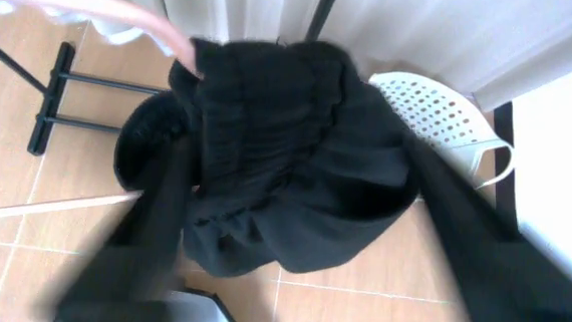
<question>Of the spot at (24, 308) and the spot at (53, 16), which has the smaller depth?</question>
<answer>The spot at (24, 308).</answer>
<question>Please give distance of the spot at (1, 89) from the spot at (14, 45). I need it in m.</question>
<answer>~0.16 m.</answer>
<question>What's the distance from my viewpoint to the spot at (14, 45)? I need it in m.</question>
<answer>~1.04 m.</answer>
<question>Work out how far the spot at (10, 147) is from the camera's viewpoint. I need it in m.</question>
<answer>~0.98 m.</answer>
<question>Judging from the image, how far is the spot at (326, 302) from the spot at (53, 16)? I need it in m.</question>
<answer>~1.34 m.</answer>
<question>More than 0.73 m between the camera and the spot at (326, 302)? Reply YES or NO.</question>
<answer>YES.</answer>
